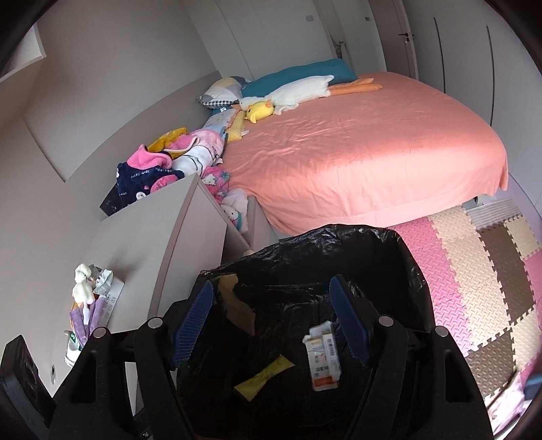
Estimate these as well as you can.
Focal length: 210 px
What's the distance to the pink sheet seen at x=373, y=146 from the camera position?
0.756 metres.

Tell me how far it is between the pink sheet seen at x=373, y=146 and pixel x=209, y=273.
0.794 metres.

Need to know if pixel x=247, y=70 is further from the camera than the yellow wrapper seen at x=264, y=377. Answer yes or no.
Yes.

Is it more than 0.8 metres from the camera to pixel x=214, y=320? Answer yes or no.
No.

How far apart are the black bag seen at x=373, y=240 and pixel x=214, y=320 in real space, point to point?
0.317 metres.

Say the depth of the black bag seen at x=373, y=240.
0.293 metres.

